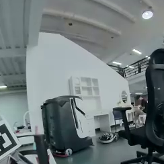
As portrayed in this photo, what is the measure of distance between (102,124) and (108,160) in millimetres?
2187

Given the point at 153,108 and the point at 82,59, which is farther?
the point at 82,59

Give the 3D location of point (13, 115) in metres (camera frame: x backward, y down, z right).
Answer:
(-4.177, 1.376, -3.297)

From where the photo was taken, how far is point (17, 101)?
14.671 ft

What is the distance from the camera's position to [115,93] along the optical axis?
13.462 ft

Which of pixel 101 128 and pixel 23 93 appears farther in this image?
pixel 23 93

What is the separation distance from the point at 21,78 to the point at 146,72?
14.219ft

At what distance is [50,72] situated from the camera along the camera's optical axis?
3.034m

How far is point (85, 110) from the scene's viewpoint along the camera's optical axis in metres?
2.042

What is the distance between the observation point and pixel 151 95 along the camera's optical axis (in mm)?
651

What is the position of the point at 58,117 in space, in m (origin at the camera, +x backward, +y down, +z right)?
(-1.619, 0.591, -0.415)

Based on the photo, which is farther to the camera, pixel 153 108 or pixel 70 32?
pixel 70 32

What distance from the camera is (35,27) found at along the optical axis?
180.6cm

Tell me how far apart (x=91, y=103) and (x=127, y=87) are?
95.10 inches

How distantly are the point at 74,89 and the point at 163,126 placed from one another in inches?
105.65

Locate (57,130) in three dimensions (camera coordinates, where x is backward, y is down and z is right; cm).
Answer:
(-157.2, 79.9, -43.6)

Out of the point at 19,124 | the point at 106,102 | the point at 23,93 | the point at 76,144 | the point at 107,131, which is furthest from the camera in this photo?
the point at 23,93

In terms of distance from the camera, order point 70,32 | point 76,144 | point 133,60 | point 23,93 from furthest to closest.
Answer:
point 133,60
point 70,32
point 23,93
point 76,144

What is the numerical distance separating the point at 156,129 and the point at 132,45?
784.6 centimetres

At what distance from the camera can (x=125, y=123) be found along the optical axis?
0.842m

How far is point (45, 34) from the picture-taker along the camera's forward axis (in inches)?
135.90

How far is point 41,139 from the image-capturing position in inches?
12.15

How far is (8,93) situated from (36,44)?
355.7 centimetres
